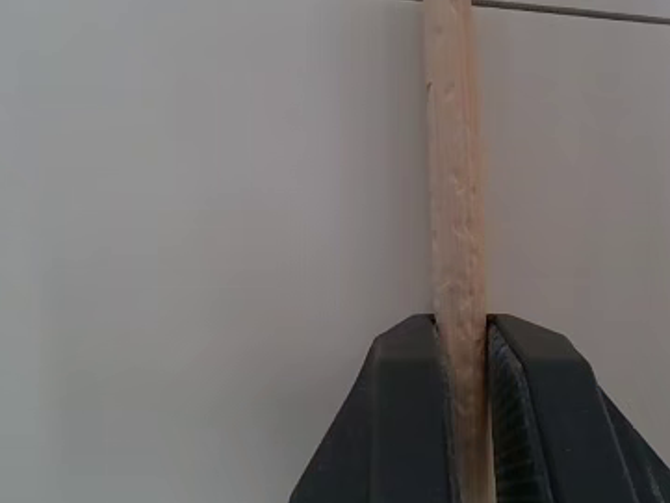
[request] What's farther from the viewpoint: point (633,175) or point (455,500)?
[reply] point (633,175)
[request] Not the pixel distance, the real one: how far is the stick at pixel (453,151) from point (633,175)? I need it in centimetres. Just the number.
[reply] 3.1
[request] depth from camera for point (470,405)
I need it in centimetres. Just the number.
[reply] 9.2
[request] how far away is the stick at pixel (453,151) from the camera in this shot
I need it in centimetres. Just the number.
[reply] 10.3
